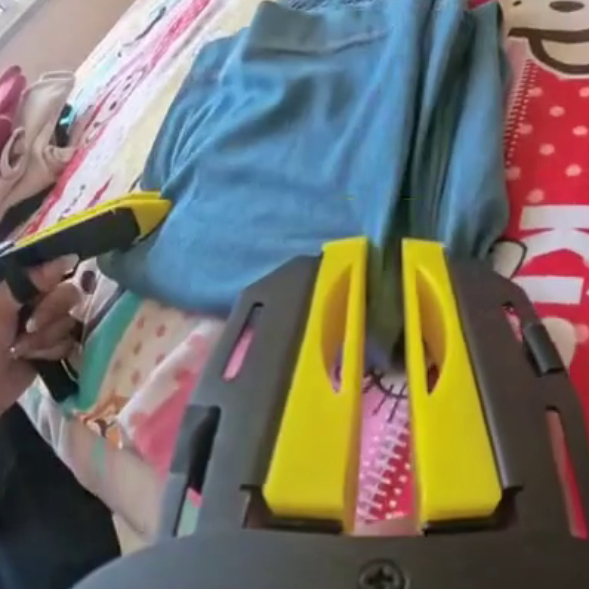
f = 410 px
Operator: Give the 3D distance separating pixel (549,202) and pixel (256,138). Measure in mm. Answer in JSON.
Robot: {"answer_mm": 160}
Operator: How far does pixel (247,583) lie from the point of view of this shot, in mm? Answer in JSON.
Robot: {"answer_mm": 48}
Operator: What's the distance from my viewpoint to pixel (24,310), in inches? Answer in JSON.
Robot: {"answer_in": 9.7}
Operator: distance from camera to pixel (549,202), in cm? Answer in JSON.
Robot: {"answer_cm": 13.6}
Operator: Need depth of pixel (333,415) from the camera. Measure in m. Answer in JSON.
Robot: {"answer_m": 0.074}
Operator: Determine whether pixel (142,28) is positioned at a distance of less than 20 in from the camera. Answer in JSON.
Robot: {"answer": false}
